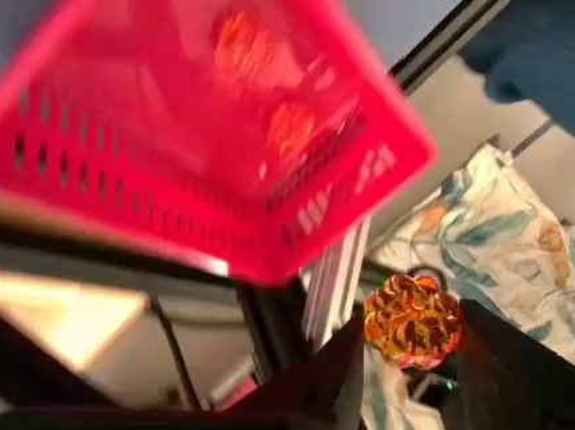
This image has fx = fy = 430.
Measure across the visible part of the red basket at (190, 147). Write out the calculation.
True size ≈ 15.5 cm
Edge pixels: (26, 45), (405, 184)
Size in pixels = √((405 − 26)² + (184 − 45)²) = 404 px
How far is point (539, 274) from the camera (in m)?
1.65
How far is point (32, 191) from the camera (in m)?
0.14
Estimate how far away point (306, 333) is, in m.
0.24
